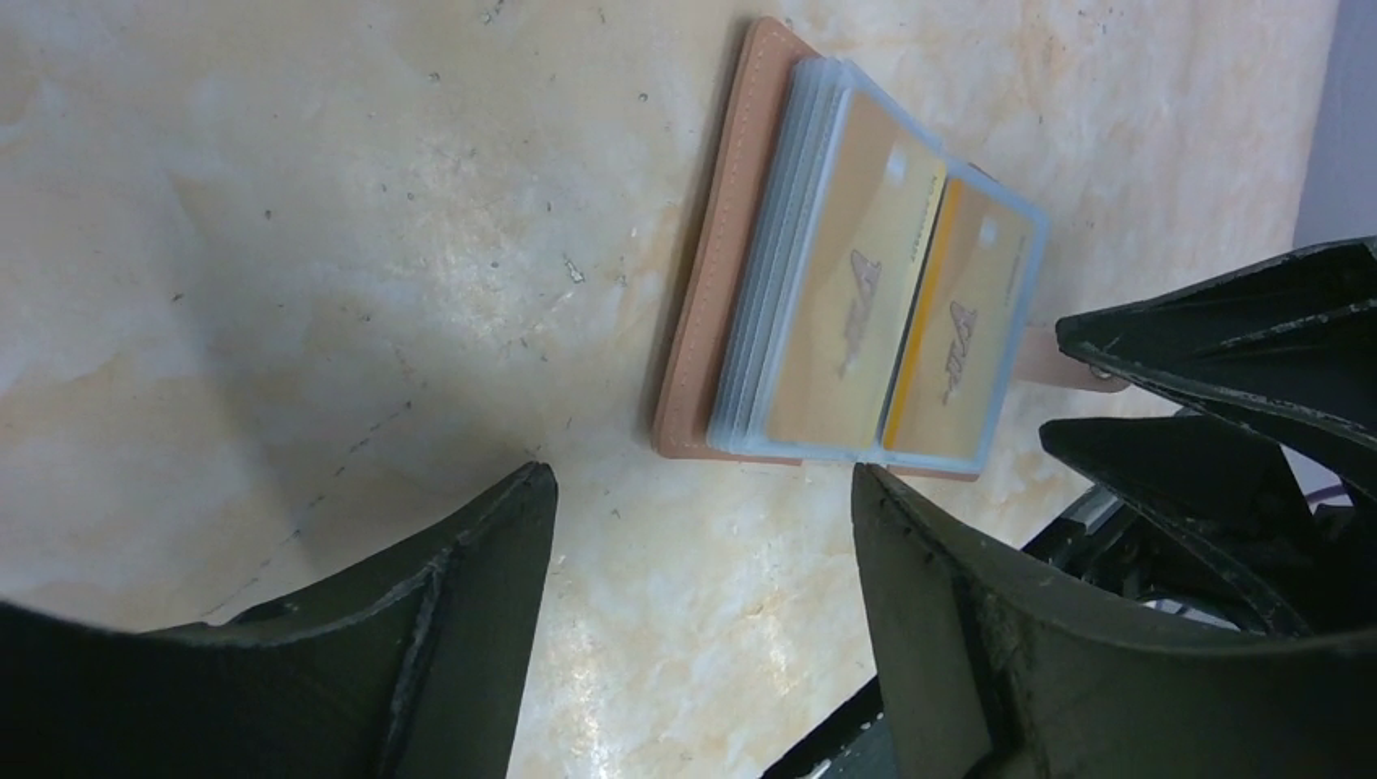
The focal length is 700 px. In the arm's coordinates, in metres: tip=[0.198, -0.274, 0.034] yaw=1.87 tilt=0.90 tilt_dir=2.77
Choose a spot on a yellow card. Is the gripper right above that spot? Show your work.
Yellow card: pixel (843, 340)
Going straight down, the gripper lands at: (635, 453)
Gap right in the picture ≈ 0.054 m
Gap up in the picture ≈ 0.024 m
Picture right, in the arm's axes = (cos(yaw), sin(yaw)) = (cos(1.87), sin(1.87)) = (-0.295, 0.956)
Picture up, in the arm's axes = (-sin(yaw), cos(yaw)) = (-0.956, -0.295)
Move = gap right × picture right + gap up × picture up = 0.054 × (-0.295, 0.956) + 0.024 × (-0.956, -0.295) = (-0.039, 0.045) m
New position = tip + move = (0.198, -0.274) + (-0.039, 0.045) = (0.159, -0.229) m
Distance to move = √((-0.039)² + 0.045²) = 0.060 m
Lined up (within 0.02 m)? 0.060 ≥ 0.02, so no
